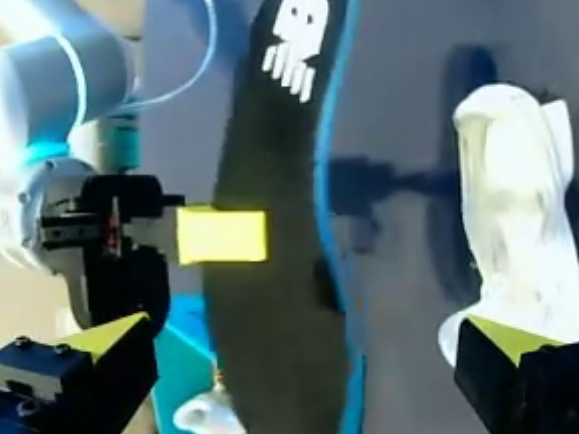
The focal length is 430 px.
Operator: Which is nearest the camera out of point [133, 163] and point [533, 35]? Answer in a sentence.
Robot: For point [133, 163] versus point [533, 35], closer to the camera is point [533, 35].
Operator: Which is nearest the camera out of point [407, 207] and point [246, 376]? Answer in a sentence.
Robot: For point [407, 207] versus point [246, 376], closer to the camera is point [246, 376].
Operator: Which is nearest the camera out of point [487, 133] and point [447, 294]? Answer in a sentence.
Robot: For point [487, 133] versus point [447, 294], closer to the camera is point [487, 133].
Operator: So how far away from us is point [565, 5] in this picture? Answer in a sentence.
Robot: Along the camera's viewing axis, point [565, 5] is 291 mm out.
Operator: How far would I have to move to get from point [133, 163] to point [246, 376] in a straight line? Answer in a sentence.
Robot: A straight line from point [133, 163] to point [246, 376] would be 1705 mm long.
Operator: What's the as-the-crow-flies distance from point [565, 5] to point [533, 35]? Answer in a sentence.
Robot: A straight line from point [565, 5] to point [533, 35] would be 45 mm long.
